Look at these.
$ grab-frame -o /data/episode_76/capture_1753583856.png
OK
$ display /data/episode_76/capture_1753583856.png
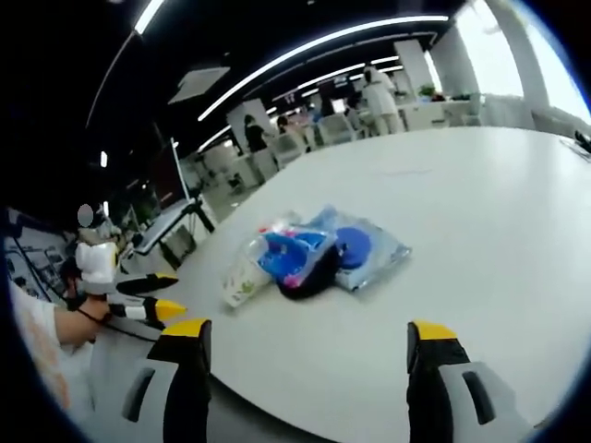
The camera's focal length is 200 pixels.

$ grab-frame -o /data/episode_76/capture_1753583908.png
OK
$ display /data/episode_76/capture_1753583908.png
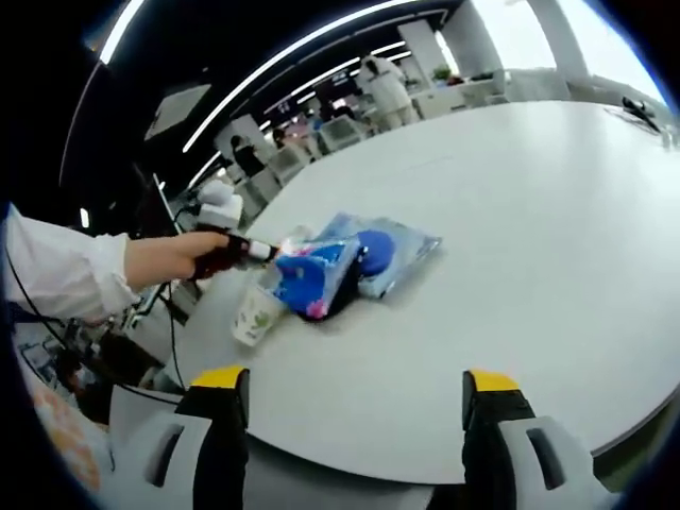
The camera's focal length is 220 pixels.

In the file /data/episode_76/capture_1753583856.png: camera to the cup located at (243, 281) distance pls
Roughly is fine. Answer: 0.29 metres
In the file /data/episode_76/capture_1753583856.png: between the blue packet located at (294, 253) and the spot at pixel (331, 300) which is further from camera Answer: the blue packet located at (294, 253)
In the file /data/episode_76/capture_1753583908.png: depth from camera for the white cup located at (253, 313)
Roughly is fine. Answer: 0.28 metres
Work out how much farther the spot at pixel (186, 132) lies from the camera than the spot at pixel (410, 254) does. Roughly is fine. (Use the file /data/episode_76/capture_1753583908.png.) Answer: 2.78 metres
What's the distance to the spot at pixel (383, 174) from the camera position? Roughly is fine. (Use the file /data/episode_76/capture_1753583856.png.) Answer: 0.52 metres
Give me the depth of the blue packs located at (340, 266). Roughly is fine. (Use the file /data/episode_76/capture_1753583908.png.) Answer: 0.26 metres
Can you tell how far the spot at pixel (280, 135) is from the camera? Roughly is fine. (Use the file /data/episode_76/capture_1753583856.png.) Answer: 2.70 metres
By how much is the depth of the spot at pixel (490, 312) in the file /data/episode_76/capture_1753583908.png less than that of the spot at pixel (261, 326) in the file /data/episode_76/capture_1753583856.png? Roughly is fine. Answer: 0.08 metres
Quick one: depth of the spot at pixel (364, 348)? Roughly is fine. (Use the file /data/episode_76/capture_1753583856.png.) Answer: 0.18 metres
